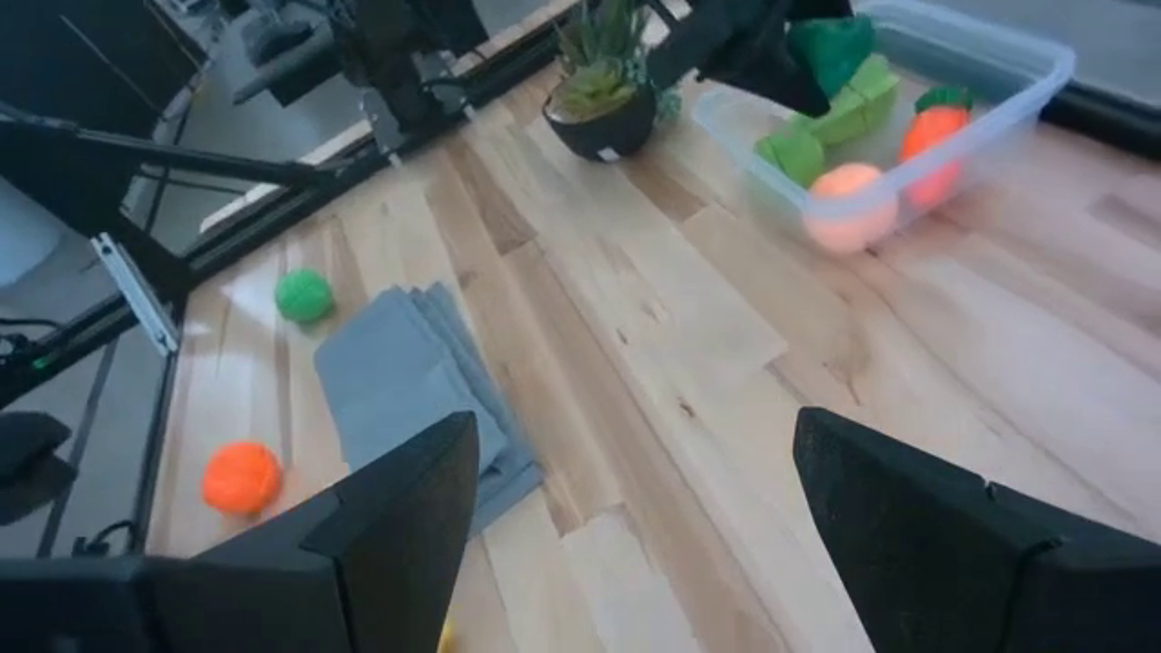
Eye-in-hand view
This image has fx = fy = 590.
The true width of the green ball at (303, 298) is 2.0 inches.
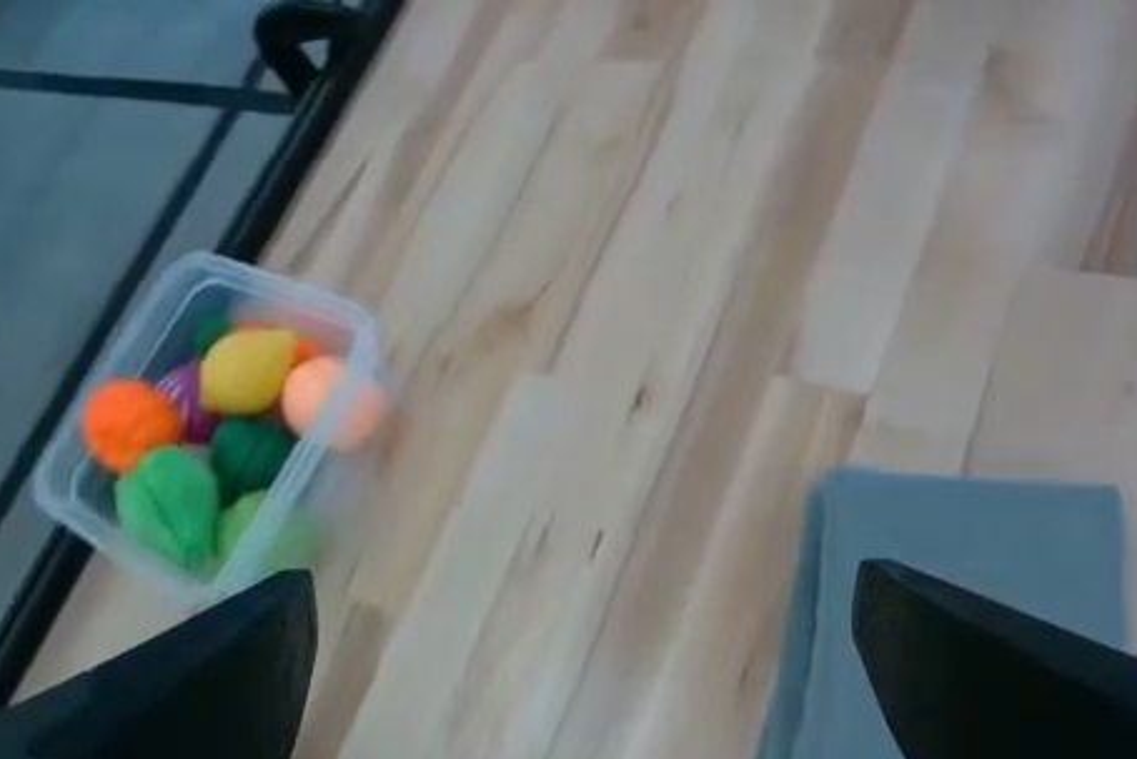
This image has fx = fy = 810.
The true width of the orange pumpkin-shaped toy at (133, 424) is 1.9 inches.
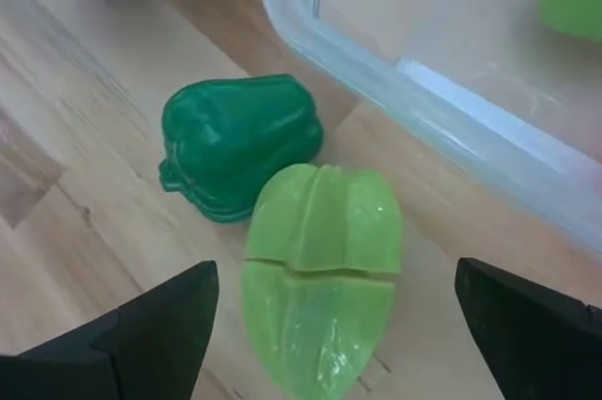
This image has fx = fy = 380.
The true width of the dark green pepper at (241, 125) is 2.2 inches.
